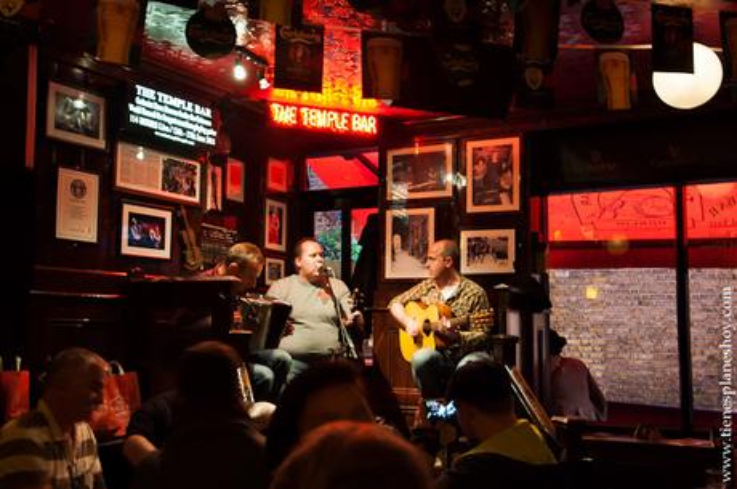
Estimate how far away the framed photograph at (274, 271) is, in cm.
1007.0
